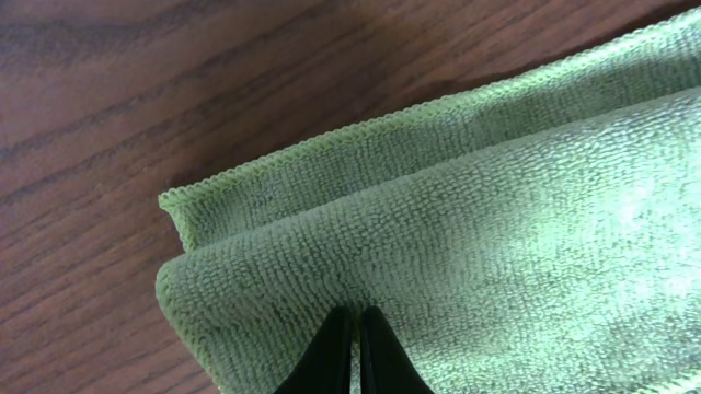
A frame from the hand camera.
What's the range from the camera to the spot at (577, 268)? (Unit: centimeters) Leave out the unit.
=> 10
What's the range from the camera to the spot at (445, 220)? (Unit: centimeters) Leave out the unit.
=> 9
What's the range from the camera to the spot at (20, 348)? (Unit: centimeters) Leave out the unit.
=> 12
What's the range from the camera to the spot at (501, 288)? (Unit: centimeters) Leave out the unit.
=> 10
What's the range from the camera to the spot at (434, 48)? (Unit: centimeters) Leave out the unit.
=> 11
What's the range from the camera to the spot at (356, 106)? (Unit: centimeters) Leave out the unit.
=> 11
